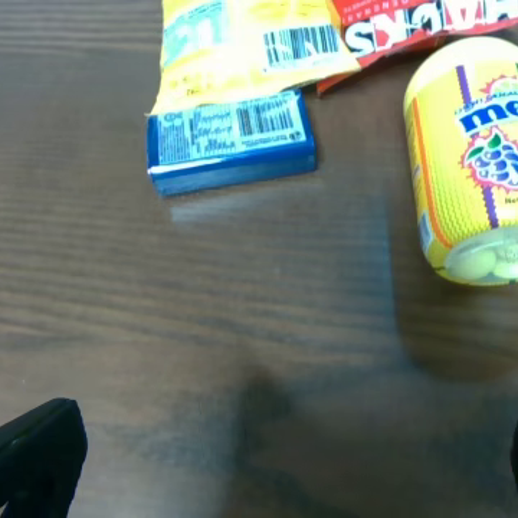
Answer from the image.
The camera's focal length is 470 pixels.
To get to the blue Oreo pack, what vertical direction in the photo does the yellow packet need to move in? Down
Horizontally in the image, which side of the yellow packet is the gripper on? Right
The gripper won't move. Which way, right or left in this image, does the blue Oreo pack have to travel to get in line with it? Right
Does the gripper undershoot the yellow packet with its fingertips when it advances 41 cm in its pointing direction? No
